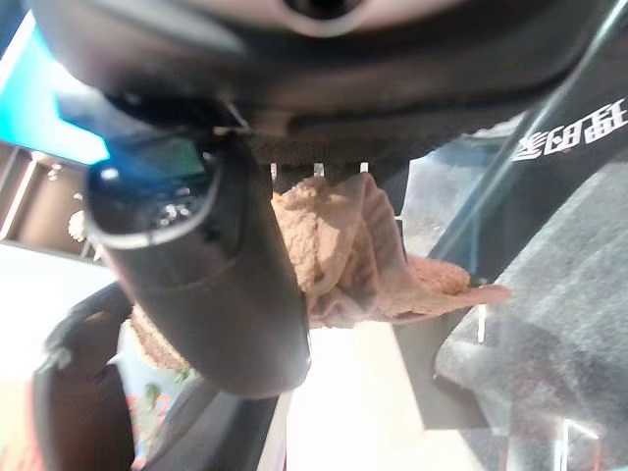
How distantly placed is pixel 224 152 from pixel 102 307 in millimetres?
158

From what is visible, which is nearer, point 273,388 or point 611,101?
point 273,388

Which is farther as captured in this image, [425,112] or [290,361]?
[290,361]

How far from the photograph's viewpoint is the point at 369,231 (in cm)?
8.5

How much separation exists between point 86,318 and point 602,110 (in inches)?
15.15

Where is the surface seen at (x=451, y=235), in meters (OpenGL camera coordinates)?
(0.176, 0.011, -0.367)

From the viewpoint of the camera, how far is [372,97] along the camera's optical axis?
4.9cm

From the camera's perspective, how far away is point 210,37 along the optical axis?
1.57 inches

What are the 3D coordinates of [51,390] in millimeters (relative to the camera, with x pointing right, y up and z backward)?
(-118, -66, -134)

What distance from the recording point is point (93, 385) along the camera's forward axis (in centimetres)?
14.4

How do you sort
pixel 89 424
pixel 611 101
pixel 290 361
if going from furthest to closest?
pixel 611 101 → pixel 89 424 → pixel 290 361

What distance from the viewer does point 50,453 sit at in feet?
0.437

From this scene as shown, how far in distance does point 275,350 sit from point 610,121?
0.305 m

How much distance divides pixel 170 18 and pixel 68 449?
7.23 inches

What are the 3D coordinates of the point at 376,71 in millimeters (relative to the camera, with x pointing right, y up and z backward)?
(10, 26, -44)

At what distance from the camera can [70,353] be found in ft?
0.465

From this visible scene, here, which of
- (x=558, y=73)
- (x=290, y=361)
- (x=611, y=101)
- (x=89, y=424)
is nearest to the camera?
(x=558, y=73)

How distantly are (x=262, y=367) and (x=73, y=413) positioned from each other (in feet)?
0.405

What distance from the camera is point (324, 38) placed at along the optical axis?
0.040 meters

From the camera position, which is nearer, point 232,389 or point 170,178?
point 170,178

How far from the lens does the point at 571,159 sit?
0.253m

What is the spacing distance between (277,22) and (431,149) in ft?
0.147

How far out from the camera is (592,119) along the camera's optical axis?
0.773 feet
